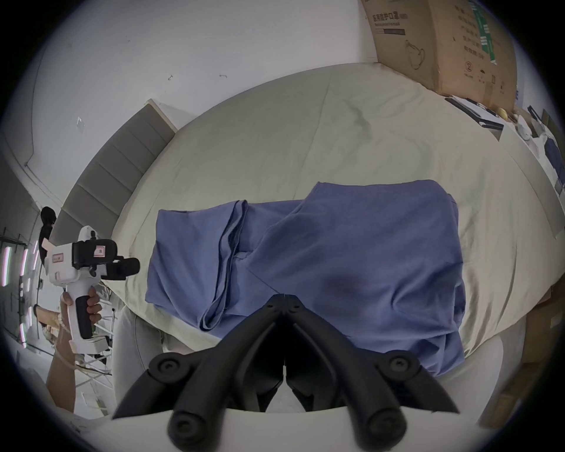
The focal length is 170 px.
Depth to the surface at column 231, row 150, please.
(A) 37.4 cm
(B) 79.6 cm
(A) 37.4 cm
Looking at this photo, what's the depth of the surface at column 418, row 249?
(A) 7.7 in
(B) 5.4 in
(B) 5.4 in
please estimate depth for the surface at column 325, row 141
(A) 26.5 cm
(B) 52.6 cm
(A) 26.5 cm
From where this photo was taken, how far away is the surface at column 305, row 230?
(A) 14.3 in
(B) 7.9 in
(B) 7.9 in
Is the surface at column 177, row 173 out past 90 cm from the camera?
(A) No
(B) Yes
(A) No
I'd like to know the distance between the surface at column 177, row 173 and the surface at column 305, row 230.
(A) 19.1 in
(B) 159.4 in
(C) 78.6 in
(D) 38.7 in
(A) 19.1 in
